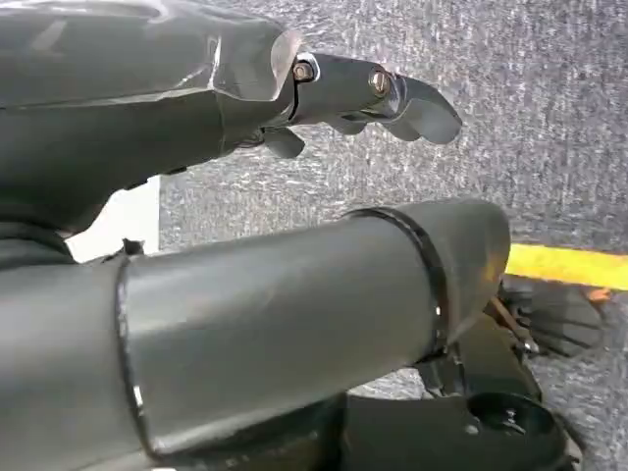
Operator: Which one is more distant from the lens: point (537, 424) or point (539, 197)? Reply in plain English.
Robot: Between point (537, 424) and point (539, 197), the object deeper in the scene is point (539, 197).
Operator: Which has more distance from the camera: point (461, 57) or point (571, 55)? Reply in plain English.
Robot: Given point (571, 55) and point (461, 57), the farther one from the lens is point (461, 57).
Operator: Which one is more distant from the lens: point (551, 444) or point (534, 79)? Reply in plain English.
Robot: Between point (551, 444) and point (534, 79), the greater distance from the camera belongs to point (534, 79).
Operator: Can you tell how far point (570, 414) is from the camera? Reply in plain English.
Robot: Point (570, 414) lies at roughly 552 mm from the camera.
